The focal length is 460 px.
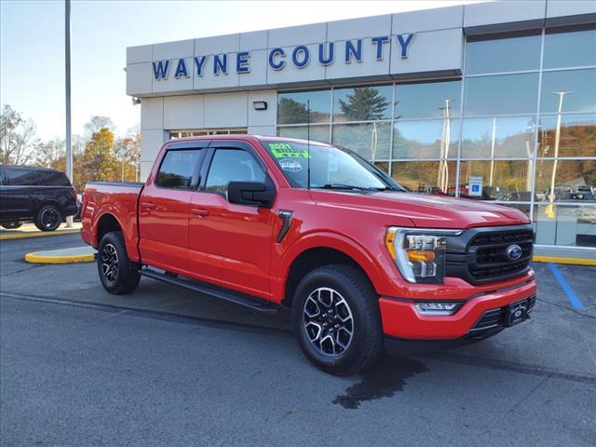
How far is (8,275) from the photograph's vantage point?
316 inches

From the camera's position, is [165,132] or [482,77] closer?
[482,77]

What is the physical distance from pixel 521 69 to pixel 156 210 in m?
10.6

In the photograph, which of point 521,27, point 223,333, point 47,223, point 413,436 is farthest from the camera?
point 47,223

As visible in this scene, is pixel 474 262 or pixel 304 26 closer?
pixel 474 262

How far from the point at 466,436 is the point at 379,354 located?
0.83 m

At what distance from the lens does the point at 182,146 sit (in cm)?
550

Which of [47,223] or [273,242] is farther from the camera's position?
[47,223]

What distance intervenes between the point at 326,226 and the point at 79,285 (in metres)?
5.11

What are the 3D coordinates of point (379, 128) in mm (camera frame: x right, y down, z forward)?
(2373, -2780, 13516)

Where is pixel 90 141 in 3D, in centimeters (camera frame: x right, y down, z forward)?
(-3192, -1270, 7150)

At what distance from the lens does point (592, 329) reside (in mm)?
5168

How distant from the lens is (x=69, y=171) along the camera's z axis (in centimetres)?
1638

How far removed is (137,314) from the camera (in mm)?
5570

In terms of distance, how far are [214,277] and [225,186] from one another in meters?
0.93

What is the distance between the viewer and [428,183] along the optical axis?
42.6ft

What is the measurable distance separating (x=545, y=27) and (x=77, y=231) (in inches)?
584

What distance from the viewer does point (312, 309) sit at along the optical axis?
3865 mm

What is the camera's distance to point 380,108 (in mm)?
13375

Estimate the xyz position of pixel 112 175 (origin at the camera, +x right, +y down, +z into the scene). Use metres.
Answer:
(-28.75, -7.42, 71.81)

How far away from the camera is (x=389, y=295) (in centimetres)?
332

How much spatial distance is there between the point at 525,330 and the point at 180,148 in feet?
14.6

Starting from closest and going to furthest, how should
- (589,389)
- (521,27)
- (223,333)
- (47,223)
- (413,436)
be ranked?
(413,436), (589,389), (223,333), (521,27), (47,223)
